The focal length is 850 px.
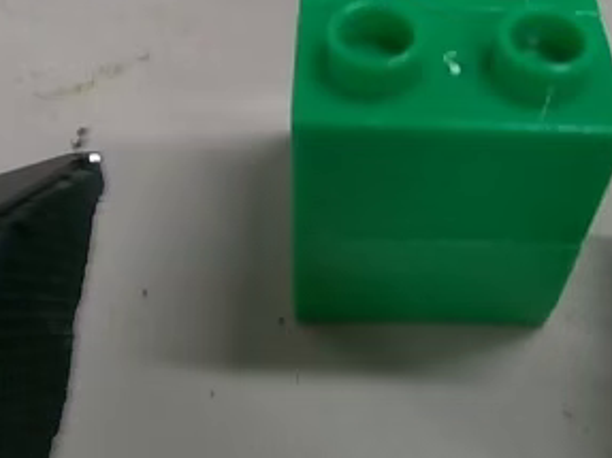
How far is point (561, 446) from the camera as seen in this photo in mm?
96

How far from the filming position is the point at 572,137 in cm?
7.8

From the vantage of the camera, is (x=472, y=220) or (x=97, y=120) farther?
(x=97, y=120)

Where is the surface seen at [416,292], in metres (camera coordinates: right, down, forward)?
(0.013, 0.007, 0.098)

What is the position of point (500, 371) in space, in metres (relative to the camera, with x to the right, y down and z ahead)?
(0.023, 0.016, 0.100)

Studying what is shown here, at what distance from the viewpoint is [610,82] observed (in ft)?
0.26

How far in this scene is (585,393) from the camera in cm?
9.9

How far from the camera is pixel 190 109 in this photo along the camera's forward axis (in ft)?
0.41

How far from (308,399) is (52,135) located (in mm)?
56

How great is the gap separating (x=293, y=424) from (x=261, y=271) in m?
0.02

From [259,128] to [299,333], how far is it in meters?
0.03

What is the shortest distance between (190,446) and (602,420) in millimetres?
46

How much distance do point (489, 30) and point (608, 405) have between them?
45 mm

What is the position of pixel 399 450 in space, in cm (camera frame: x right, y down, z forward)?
(1.0, 2.4, 9.6)

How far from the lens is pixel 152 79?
0.13m

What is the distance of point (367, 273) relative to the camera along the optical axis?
0.311 feet

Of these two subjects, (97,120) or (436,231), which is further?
(97,120)

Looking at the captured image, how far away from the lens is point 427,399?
0.324 feet

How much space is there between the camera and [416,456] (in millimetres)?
95
